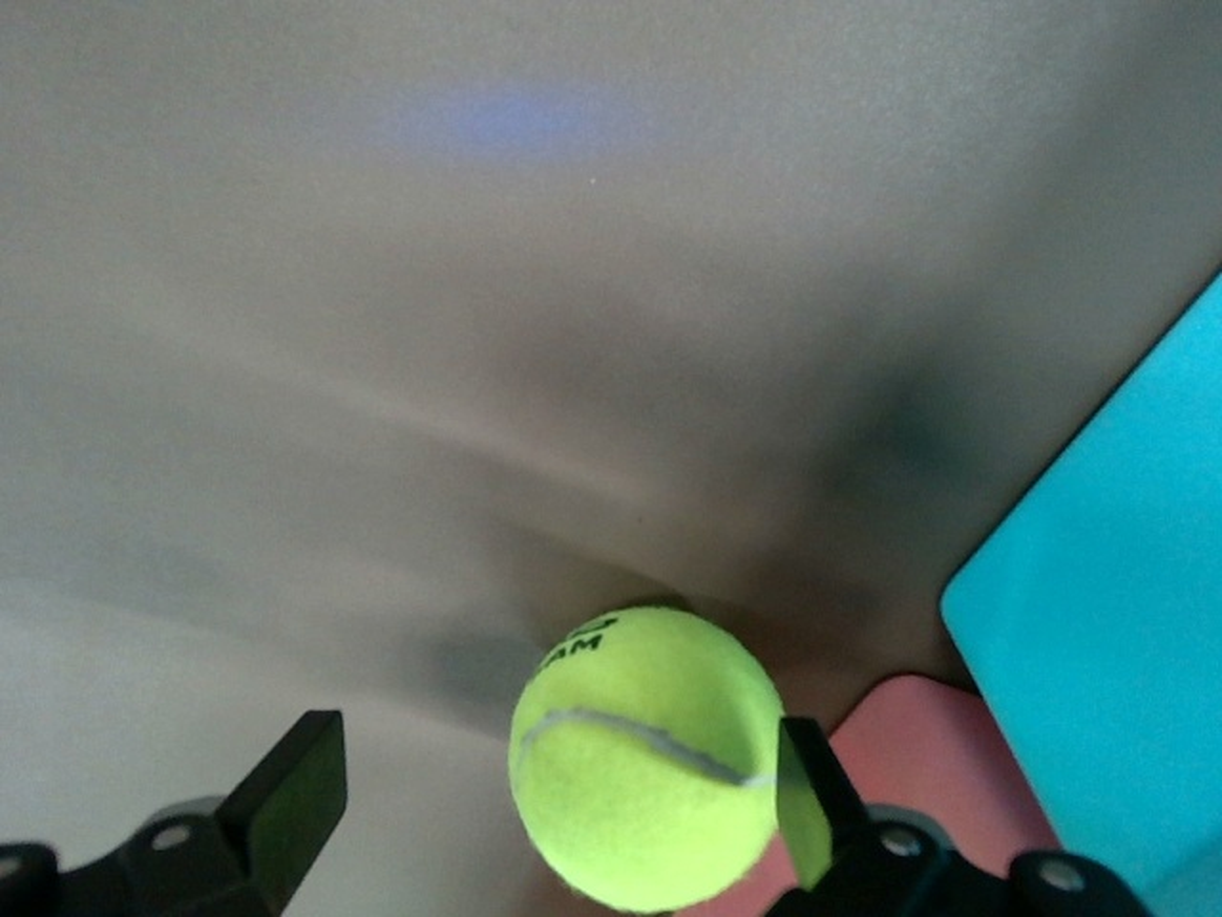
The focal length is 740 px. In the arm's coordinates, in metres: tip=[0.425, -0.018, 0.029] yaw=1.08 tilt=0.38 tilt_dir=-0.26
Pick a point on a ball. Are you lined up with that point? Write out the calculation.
Ball: pixel (650, 755)
Going straight down, the gripper lands at: (567, 730)
Gap right in the image: about 0.017 m
Gap up in the image: about 0.004 m
Image right, in the arm's axes = (cos(yaw), sin(yaw)) = (cos(1.08), sin(1.08)) = (0.471, 0.882)
Image up, in the arm's axes = (-sin(yaw), cos(yaw)) = (-0.882, 0.471)
Move = gap right * image right + gap up * image up = 0.017 * (0.471, 0.882) + 0.004 * (-0.882, 0.471) = (0.004, 0.017) m
Target = tip + move = (0.425, -0.018) + (0.004, 0.017) = (0.429, -0.001) m
Length of the move = sqrt(0.004^2 + 0.017^2) = 0.017 m
Lined up (within 0.02 m)? 0.017 < 0.02, so yes
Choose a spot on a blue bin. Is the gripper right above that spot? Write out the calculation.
Blue bin: pixel (1127, 633)
Going straight down, the gripper lands at: (567, 730)
Gap right in the image: about 0.111 m
Gap up in the image: about 0.032 m
Image right, in the arm's axes = (cos(yaw), sin(yaw)) = (cos(1.08), sin(1.08)) = (0.471, 0.882)
Image up, in the arm's axes = (-sin(yaw), cos(yaw)) = (-0.882, 0.471)
Move = gap right * image right + gap up * image up = 0.111 * (0.471, 0.882) + 0.032 * (-0.882, 0.471) = (0.024, 0.113) m
Target = tip + move = (0.425, -0.018) + (0.024, 0.113) = (0.449, 0.095) m
Length of the move = sqrt(0.024^2 + 0.113^2) = 0.116 m
Lined up (within 0.02 m)? 0.116 >= 0.02, so no
